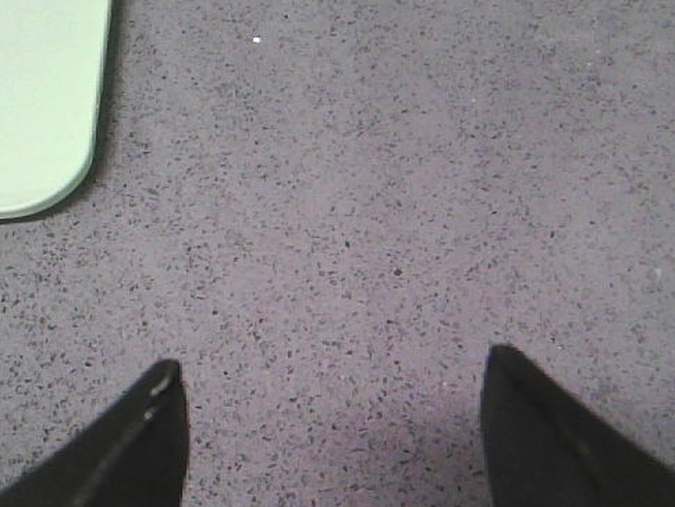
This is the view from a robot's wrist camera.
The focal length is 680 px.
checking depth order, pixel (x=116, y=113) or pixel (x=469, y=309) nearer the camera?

pixel (x=469, y=309)

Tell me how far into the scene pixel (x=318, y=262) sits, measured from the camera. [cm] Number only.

31

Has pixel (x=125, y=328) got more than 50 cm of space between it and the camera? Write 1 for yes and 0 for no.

0

